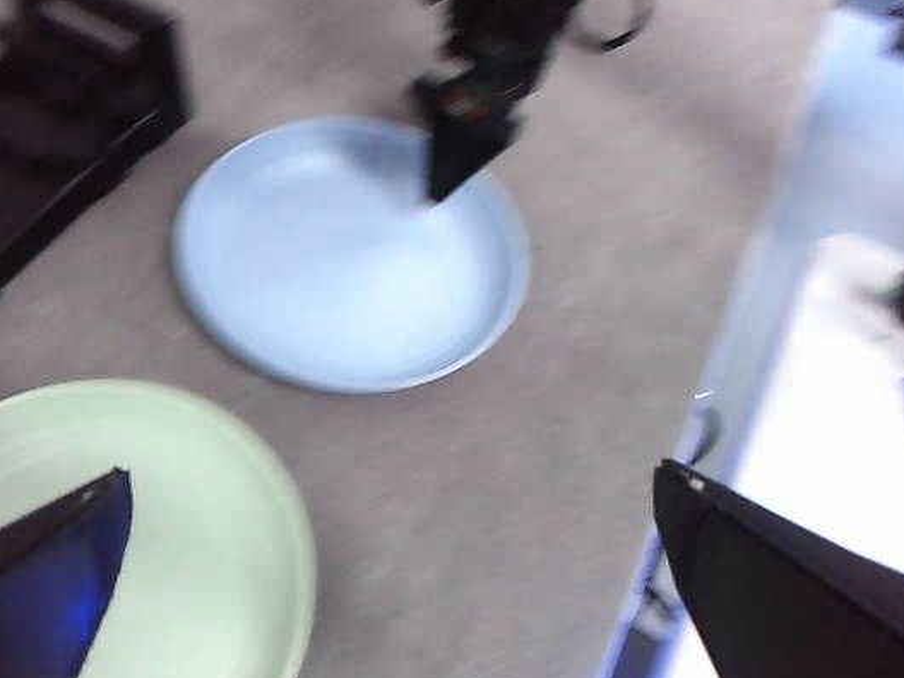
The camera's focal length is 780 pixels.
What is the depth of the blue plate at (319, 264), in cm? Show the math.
Real size ≈ 20.6 cm
Edges: (173, 255), (528, 255)
Size in pixels = 528 - 173 = 355 px
Distance from the camera = focal length * real size / size in pixels = 780 * 20.6 / 355 = 45.3 cm
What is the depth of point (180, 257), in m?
0.433
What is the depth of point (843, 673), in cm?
8.7
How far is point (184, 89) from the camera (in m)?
0.500
